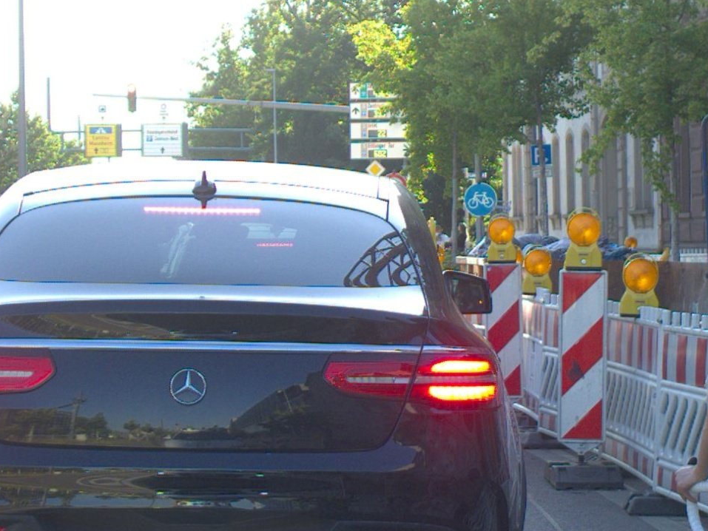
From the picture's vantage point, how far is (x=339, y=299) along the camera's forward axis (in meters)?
7.28

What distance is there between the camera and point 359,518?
7.03 meters

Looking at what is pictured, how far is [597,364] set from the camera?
15360 millimetres

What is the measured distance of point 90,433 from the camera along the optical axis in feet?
23.1

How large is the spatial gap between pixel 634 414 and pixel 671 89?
51.0 ft

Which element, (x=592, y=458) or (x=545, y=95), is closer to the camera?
(x=592, y=458)

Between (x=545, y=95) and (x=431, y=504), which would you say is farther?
(x=545, y=95)

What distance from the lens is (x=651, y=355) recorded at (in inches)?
593

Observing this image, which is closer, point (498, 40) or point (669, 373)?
point (669, 373)

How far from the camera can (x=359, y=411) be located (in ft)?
23.0

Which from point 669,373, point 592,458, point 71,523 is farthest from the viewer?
point 592,458

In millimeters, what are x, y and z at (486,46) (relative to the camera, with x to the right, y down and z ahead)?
(2291, -3761, 43867)

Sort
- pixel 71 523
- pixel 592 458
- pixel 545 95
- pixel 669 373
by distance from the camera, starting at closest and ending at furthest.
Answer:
pixel 71 523, pixel 669 373, pixel 592 458, pixel 545 95

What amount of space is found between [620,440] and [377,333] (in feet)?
27.9

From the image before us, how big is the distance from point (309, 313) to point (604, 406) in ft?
27.9

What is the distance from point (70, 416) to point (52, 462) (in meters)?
0.15

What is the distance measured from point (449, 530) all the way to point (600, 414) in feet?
27.9

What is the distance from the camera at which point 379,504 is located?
6.98m

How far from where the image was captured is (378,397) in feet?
23.2

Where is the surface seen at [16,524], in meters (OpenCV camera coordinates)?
(-0.93, 0.71, 6.97)

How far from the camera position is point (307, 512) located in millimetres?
6978

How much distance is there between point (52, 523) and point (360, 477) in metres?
0.86

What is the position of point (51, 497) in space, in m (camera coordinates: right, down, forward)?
(-0.83, 0.63, 6.97)
